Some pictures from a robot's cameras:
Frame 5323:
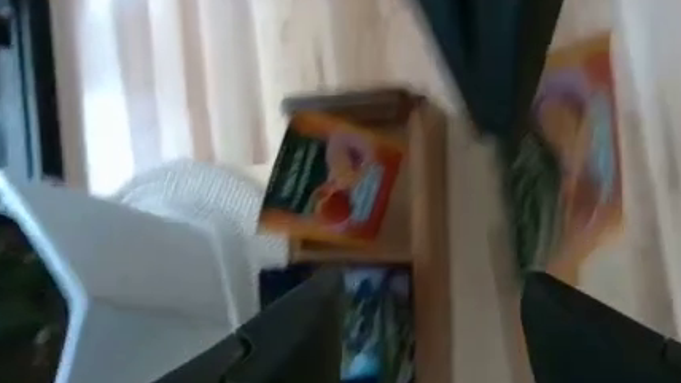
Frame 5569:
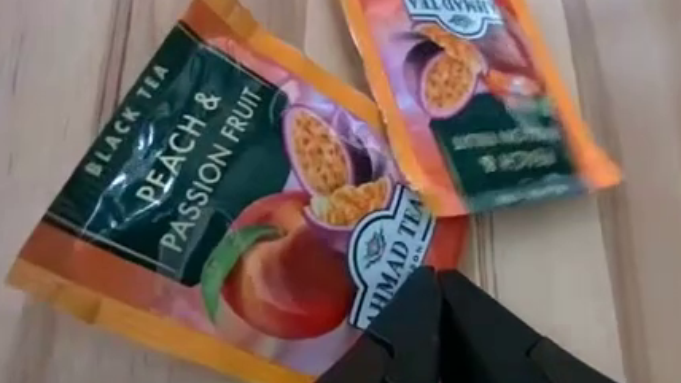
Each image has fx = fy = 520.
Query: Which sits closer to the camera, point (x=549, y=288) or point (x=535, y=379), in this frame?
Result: point (x=535, y=379)
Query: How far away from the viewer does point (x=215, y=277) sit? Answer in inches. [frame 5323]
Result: about 12.4 in
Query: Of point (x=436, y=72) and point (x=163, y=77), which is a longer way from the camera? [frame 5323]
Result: point (x=163, y=77)
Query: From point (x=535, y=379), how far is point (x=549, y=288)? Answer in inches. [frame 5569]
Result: about 2.4 in
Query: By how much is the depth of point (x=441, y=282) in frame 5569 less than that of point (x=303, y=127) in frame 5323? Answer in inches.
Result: 6.6 in
